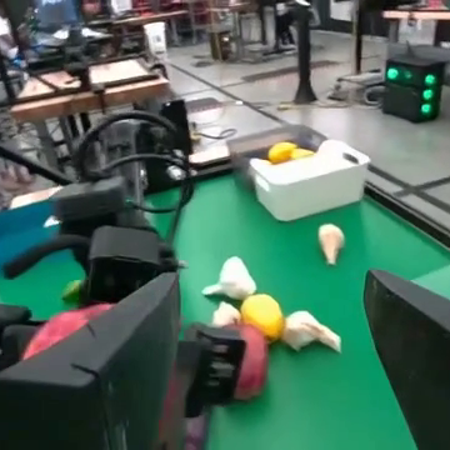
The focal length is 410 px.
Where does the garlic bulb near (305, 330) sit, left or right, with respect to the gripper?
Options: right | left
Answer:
right
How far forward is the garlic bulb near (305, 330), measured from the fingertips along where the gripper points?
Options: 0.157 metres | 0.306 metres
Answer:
0.306 metres
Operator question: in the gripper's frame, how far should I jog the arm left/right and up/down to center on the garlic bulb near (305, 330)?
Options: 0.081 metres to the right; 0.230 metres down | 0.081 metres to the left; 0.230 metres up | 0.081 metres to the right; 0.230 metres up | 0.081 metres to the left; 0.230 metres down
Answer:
0.081 metres to the right; 0.230 metres down
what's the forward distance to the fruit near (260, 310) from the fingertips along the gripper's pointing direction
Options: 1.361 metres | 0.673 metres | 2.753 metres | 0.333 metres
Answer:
0.333 metres
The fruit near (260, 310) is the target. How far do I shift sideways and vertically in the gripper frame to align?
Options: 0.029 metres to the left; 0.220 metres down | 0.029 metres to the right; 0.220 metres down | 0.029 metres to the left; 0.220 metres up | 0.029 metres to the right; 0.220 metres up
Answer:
0.029 metres to the right; 0.220 metres down
